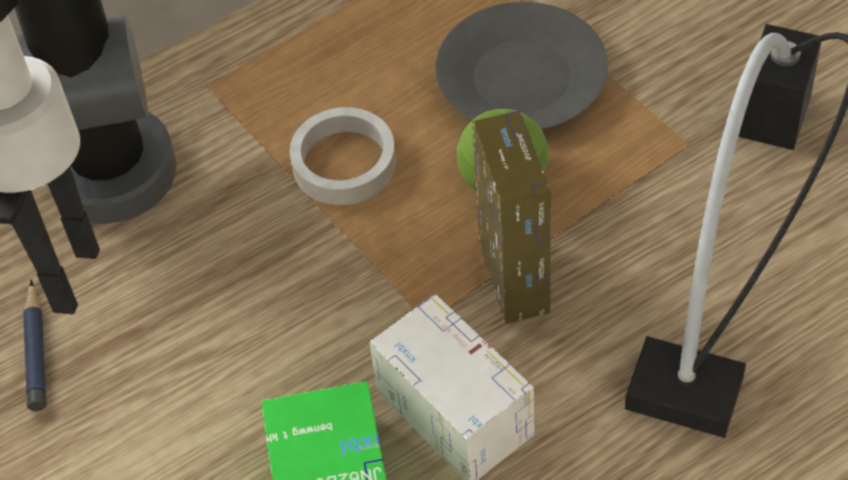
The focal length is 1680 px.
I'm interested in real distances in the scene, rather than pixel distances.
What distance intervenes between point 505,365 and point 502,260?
0.300ft

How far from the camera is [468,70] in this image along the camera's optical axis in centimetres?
159.7

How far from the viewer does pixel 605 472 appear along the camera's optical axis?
1348 millimetres

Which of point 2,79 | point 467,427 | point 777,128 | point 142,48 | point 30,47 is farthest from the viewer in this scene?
point 142,48

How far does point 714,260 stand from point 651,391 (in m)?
0.163

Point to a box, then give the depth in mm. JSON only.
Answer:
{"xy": [453, 388], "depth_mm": 1312}

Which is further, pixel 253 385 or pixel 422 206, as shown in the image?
pixel 422 206

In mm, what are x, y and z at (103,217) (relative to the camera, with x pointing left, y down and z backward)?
(289, -20, -1514)

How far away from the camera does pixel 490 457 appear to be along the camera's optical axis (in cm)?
133.9

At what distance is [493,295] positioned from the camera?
1.454 metres

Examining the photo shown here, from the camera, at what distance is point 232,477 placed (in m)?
1.366

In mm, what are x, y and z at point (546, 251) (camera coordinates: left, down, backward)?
(-100, 9, -1362)

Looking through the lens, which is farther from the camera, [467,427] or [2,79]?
[467,427]

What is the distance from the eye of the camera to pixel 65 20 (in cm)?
136.4

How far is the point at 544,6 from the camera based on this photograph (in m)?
1.621

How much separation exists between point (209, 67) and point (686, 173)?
18.60 inches

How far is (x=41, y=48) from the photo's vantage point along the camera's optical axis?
138.6 centimetres

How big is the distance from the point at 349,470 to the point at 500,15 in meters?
0.529
